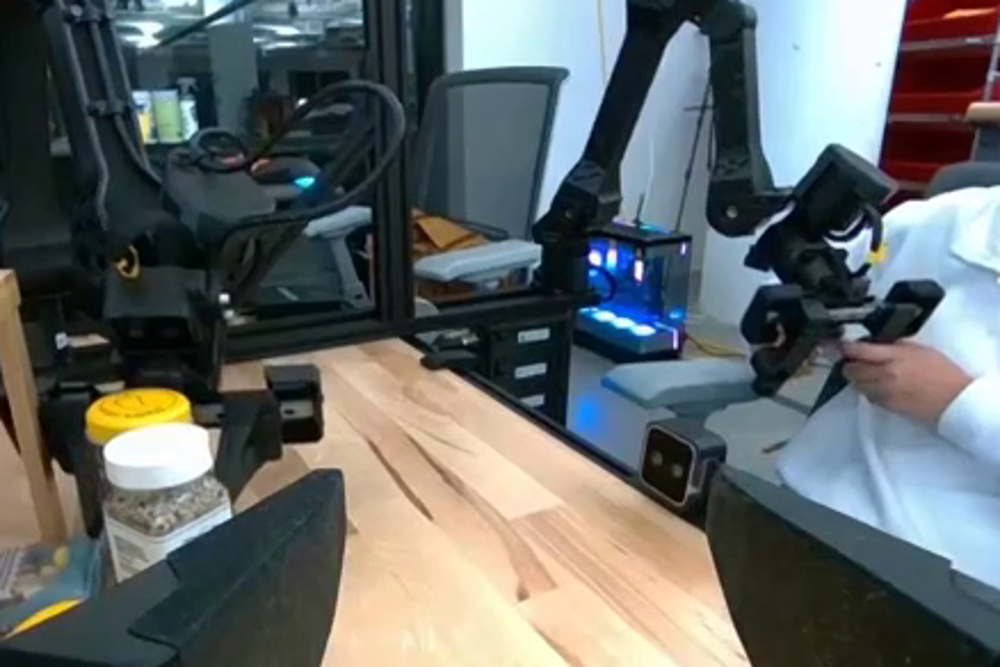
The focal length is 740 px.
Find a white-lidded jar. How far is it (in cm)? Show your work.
Pixel: (165, 503)
Edges: (103, 513), (214, 477)
Span in pixels = √((214 - 103)² + (513 - 477)²) = 117 px
Real span ≈ 4.9 cm
Depth = focal length · real span / span in pixels = 740 · 4.9 / 117 = 31.0 cm
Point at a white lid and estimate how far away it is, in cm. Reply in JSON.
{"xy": [158, 455], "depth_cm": 31.4}
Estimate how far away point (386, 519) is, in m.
0.468
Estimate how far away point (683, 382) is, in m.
0.696
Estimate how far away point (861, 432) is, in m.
0.579
